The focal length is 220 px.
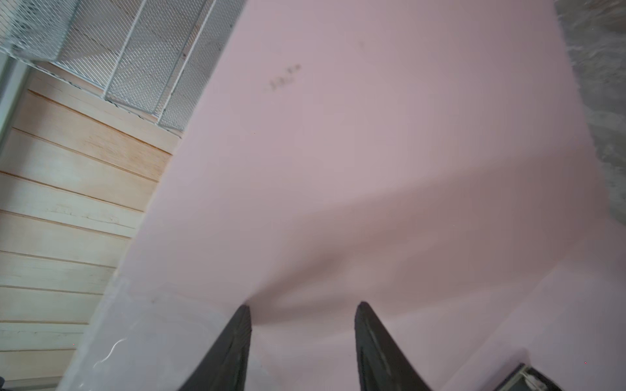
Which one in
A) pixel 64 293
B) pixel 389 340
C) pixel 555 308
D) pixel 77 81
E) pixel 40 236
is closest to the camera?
pixel 389 340

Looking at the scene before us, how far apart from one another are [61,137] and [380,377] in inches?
22.46

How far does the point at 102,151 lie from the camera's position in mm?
424

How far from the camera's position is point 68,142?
396 millimetres

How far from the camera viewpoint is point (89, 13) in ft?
1.098

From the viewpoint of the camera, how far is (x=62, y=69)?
0.335 meters

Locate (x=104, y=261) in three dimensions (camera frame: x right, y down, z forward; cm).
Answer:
(-43.0, 14.6, 48.6)

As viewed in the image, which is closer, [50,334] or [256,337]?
[256,337]

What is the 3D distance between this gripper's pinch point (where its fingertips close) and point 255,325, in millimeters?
23

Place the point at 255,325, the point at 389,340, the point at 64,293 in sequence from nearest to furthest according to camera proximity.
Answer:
the point at 389,340 < the point at 255,325 < the point at 64,293

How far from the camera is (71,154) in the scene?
40.4 centimetres

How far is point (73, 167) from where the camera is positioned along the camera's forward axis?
0.411 m

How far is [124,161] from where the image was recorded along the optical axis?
446 millimetres

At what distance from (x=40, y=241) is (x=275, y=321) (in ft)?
1.917

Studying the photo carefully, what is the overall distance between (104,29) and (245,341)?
1.626 ft

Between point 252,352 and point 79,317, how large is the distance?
0.646 metres

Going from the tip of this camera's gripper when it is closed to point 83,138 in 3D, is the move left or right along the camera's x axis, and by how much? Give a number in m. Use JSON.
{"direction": "left", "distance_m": 0.396}

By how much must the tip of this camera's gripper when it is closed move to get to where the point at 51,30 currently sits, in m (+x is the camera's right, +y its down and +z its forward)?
(-0.357, -0.271, 0.222)

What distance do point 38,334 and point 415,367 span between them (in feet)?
2.425

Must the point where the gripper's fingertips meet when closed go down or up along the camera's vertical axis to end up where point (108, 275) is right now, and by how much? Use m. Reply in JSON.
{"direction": "down", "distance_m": 0.129}

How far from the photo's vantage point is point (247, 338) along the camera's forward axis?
3.31 inches

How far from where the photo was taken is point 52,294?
0.459 meters

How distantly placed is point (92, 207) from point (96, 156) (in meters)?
0.100

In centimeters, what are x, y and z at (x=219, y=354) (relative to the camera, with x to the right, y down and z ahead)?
(-2.4, 4.7, 6.7)

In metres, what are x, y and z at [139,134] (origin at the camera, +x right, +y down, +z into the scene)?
(-0.321, -0.109, 0.444)

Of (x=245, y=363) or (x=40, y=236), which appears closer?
(x=245, y=363)
